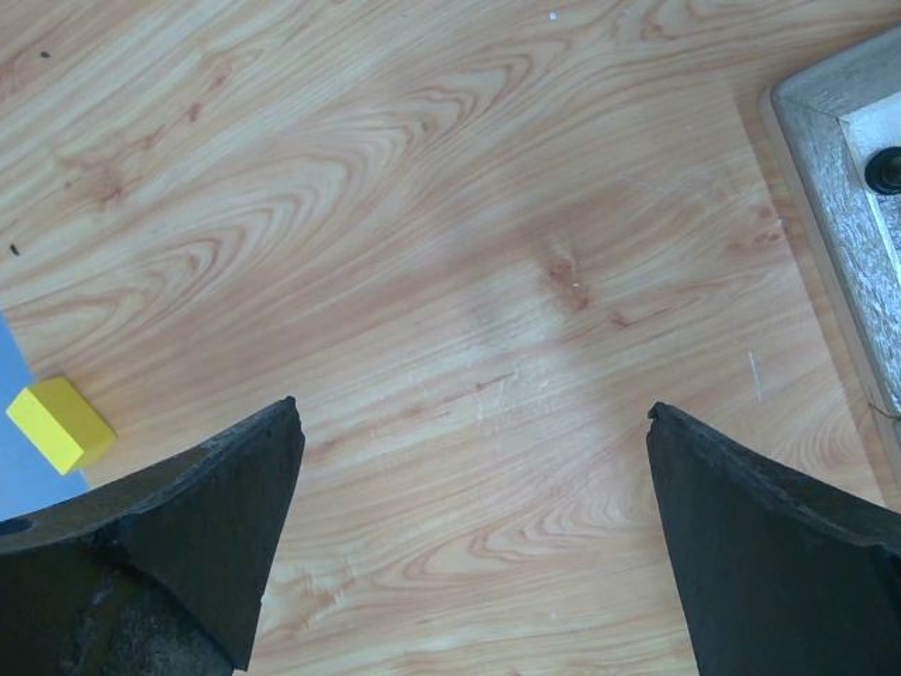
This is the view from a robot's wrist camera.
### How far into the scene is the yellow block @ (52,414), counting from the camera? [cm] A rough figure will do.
Estimated at 34cm.

